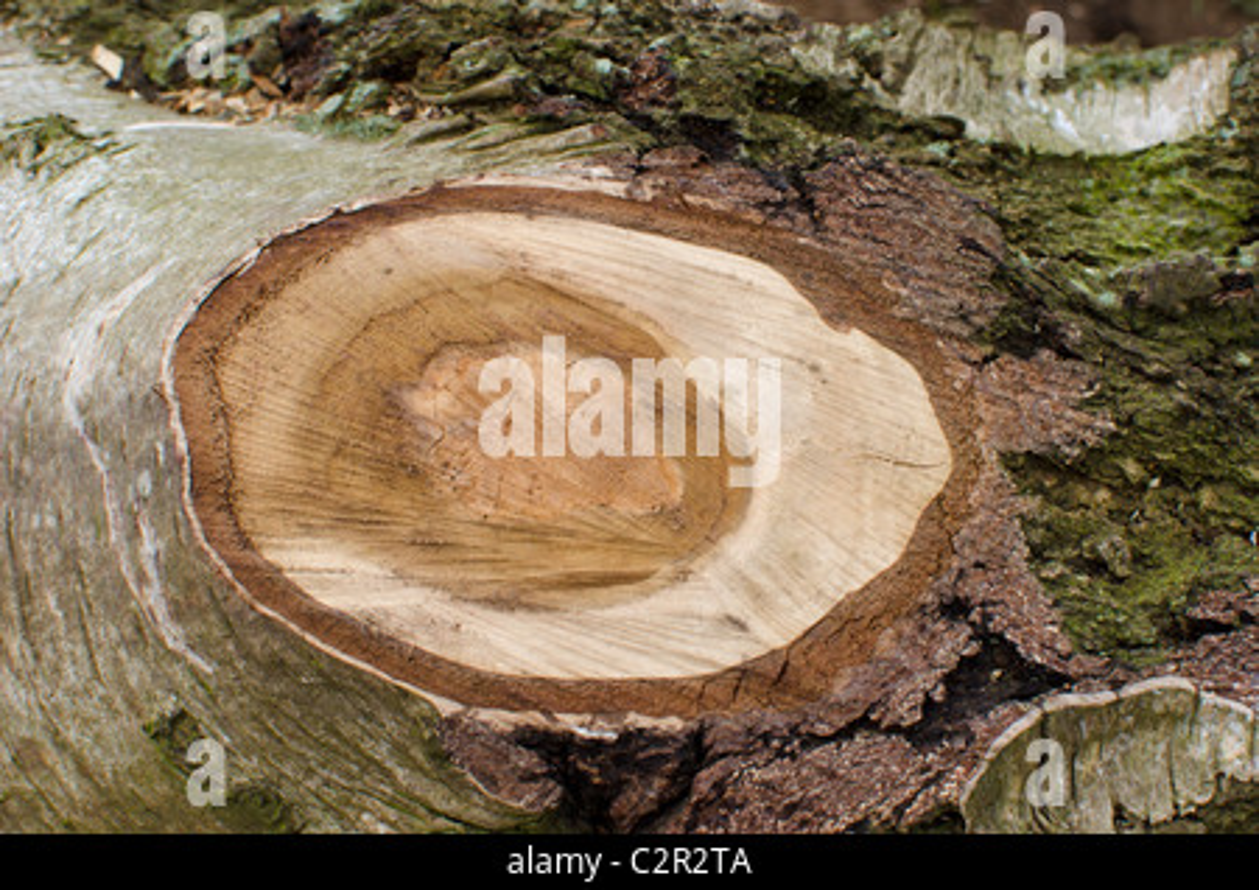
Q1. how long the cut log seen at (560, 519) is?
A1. It's 0.190 m long.

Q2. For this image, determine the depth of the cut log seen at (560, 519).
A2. Maybe 0.337 m.

